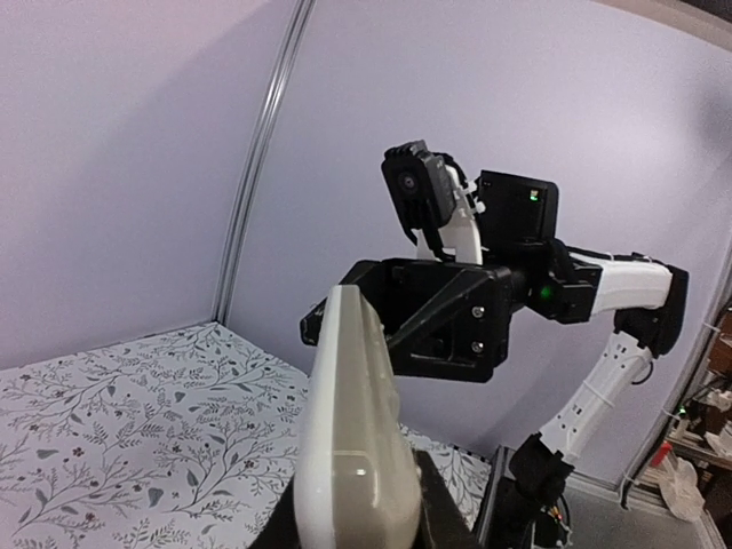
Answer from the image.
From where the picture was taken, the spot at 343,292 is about 15.8 cm away.
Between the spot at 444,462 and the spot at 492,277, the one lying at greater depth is the spot at 444,462.
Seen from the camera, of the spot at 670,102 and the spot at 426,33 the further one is the spot at 426,33.
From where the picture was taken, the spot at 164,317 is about 79.4 cm away.
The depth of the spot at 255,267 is 91.7 cm.
